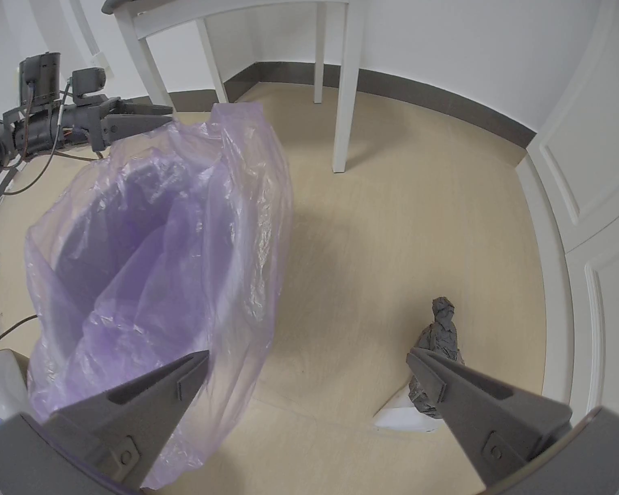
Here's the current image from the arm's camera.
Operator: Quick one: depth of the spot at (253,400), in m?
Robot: Looks like 0.279 m.
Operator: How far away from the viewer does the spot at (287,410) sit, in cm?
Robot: It's 27.2 cm away.
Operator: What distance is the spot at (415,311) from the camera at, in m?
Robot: About 0.339 m.
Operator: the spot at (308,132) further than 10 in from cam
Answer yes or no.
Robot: Yes
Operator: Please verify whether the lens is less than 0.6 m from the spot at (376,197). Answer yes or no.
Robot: Yes
